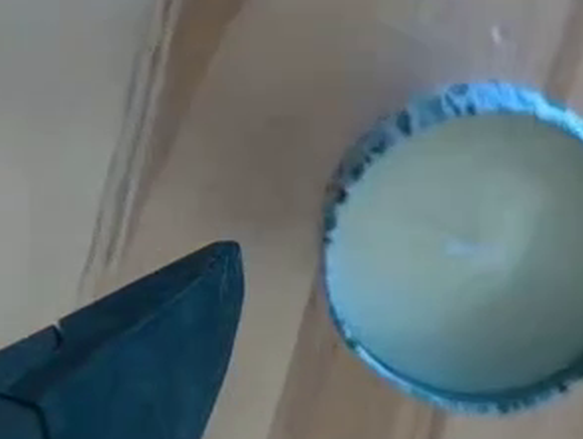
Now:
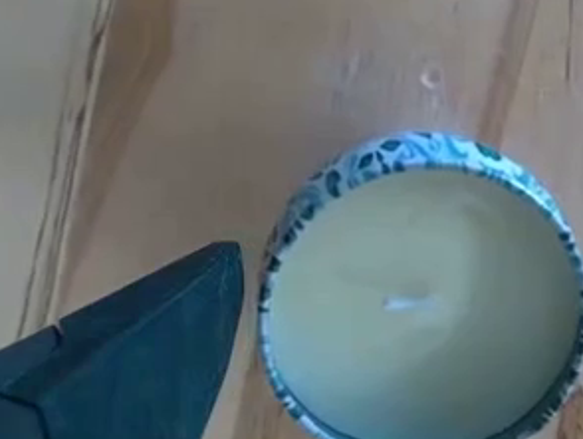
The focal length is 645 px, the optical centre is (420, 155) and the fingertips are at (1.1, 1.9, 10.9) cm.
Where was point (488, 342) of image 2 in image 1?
[543, 290]
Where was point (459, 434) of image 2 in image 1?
[507, 377]
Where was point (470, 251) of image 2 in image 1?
[531, 198]
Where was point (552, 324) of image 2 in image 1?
out of view
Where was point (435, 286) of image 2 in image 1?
[495, 232]
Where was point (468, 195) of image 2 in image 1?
[535, 142]
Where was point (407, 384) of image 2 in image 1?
[461, 325]
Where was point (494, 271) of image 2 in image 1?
[554, 219]
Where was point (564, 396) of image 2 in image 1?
out of view
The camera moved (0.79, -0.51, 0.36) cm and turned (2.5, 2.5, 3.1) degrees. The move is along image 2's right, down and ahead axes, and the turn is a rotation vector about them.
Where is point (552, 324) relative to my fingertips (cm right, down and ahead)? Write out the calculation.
Match in image 1: out of view, so can't triangulate
Estimated depth ≈ 11.8 cm
Right of the camera = (x − centre x) × depth / focal length = (552 − 420) × 11.8 / 645 = 2.4 cm
Down from the camera = (y − centre y) × depth / focal length = (324 − 155) × 11.8 / 645 = 3.1 cm
Offset = (right, down, depth) − fingertips = (2.4, 3.1, 11.8) − (1.1, 1.9, 10.9) = (1.3, 1.2, 0.9) cm
Between the fingers? maybe
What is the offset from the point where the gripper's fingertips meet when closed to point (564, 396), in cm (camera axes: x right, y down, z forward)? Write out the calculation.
Match in image 1: out of view, so can't triangulate
Estimated depth ≈ 11.8 cm
Right of the camera = (x − centre x) × depth / focal length = (564 − 420) × 11.8 / 645 = 2.6 cm
Down from the camera = (y − centre y) × depth / focal length = (396 − 155) × 11.8 / 645 = 4.4 cm
Offset = (right, down, depth) − fingertips = (2.6, 4.4, 11.8) − (1.1, 1.9, 10.9) = (1.5, 2.5, 0.9) cm
Between the fingers? no
